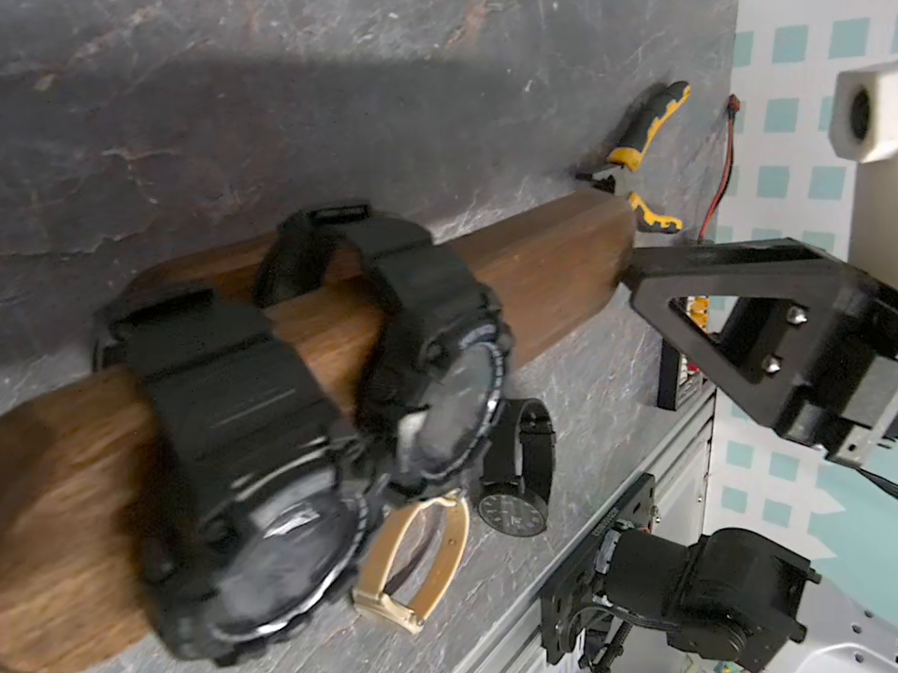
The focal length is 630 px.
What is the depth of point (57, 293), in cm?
17.2
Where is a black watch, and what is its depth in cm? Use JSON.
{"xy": [272, 505], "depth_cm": 11.1}
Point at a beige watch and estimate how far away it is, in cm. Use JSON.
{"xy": [379, 598], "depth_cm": 27.4}
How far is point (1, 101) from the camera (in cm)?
15.5
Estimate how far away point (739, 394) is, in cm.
27.4
